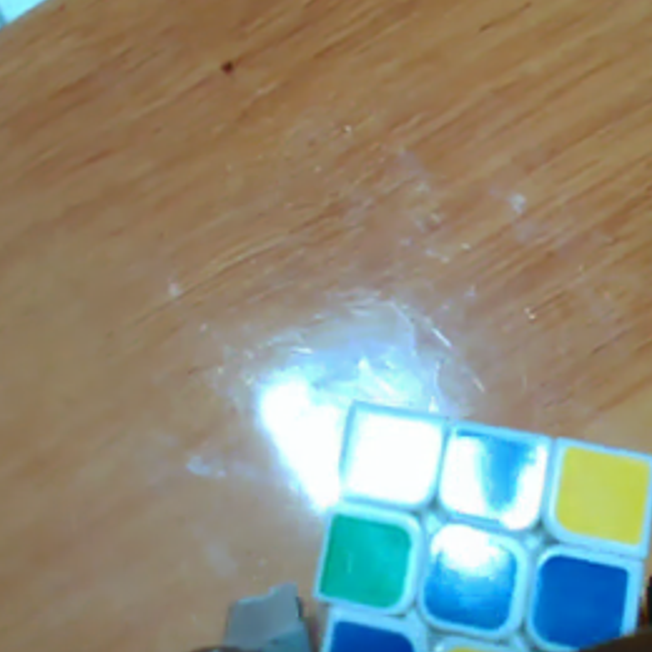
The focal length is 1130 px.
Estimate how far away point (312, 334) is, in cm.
26.6
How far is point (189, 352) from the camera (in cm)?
26.7
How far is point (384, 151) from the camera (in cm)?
27.2
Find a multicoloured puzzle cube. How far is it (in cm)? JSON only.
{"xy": [490, 525], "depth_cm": 19.9}
